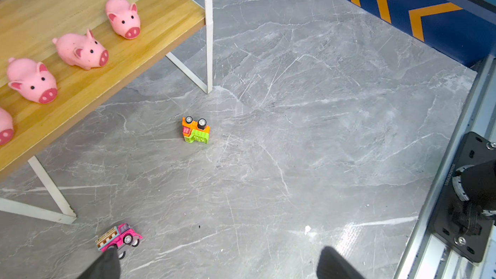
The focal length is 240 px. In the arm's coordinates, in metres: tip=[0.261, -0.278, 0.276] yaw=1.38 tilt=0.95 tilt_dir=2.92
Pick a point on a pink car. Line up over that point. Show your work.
Pink car: pixel (121, 236)
Where the gripper would land: (212, 260)
Offset right in the picture ≈ -0.118 m
Offset up in the picture ≈ 0.028 m
Picture right, in the arm's axes = (cos(yaw), sin(yaw)) = (cos(1.38), sin(1.38)) = (0.190, 0.982)
Picture up, in the arm's axes = (-sin(yaw), cos(yaw)) = (-0.982, 0.190)
Move = offset right × picture right + offset up × picture up = -0.118 × (0.190, 0.982) + 0.028 × (-0.982, 0.190) = (-0.050, -0.111) m
Goal = tip + move = (0.261, -0.278) + (-0.050, -0.111) = (0.211, -0.389) m
Distance to move = √((-0.050)² + (-0.111)²) = 0.122 m
Lined up to begin with (within 0.02 m)? 0.122 ≥ 0.02, so no
